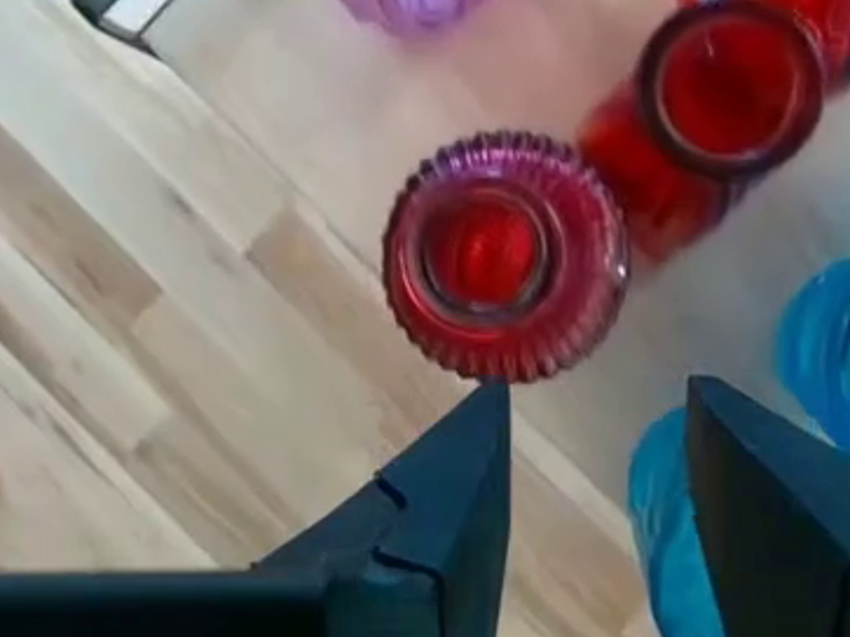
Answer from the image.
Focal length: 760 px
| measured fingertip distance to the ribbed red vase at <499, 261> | 4 centimetres. |
